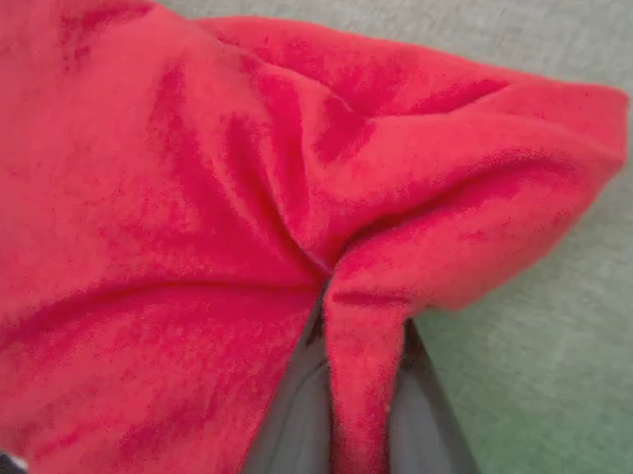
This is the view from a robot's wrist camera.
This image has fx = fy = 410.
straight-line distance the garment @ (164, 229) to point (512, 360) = 93mm
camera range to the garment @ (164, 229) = 107mm
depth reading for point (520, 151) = 76mm
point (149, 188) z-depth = 105mm
